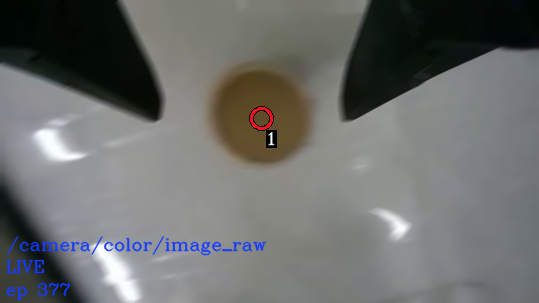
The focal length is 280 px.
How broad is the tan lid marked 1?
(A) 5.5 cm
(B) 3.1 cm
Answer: (A)
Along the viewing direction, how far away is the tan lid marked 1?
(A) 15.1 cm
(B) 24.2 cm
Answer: (A)
